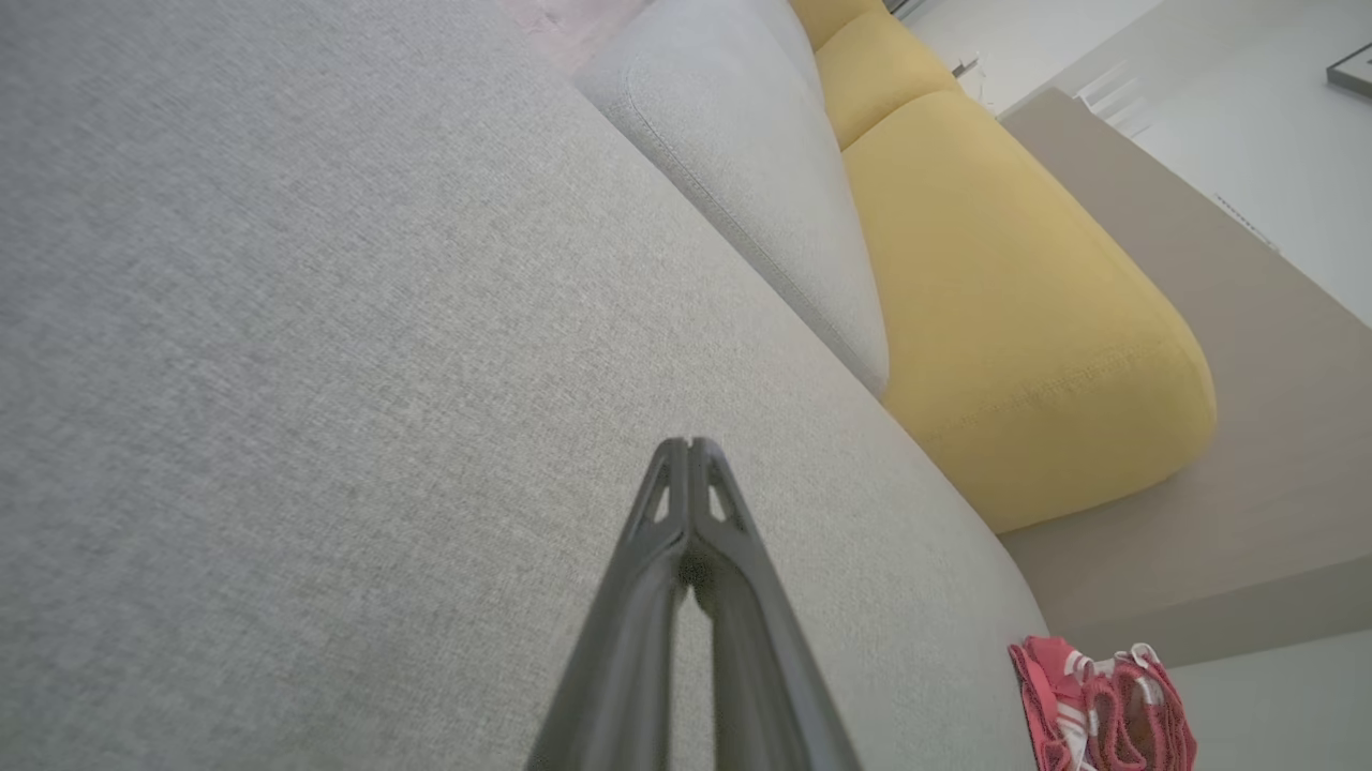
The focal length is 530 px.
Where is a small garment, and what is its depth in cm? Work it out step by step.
Position in the image: (1104, 713)
Edge pixels: (1023, 703), (1181, 703)
Span in the image = 1181 - 1023 = 158 px
Real span ~ 11.4 cm
Depth = focal length * real span / span in the image = 530 * 11.4 / 158 = 38.2 cm
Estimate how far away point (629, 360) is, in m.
0.243
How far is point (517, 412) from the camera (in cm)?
18.8
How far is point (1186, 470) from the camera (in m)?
0.744
